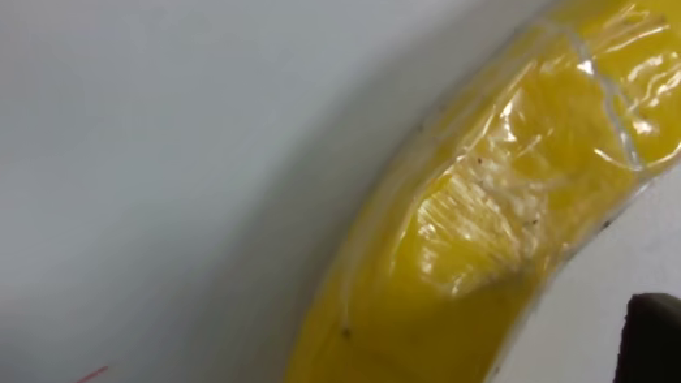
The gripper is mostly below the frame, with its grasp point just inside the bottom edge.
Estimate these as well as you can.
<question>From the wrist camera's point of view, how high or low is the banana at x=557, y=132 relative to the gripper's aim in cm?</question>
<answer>2.8 cm up.</answer>
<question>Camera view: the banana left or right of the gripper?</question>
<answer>Right.</answer>
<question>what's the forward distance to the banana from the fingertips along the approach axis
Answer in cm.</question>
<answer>2.3 cm.</answer>
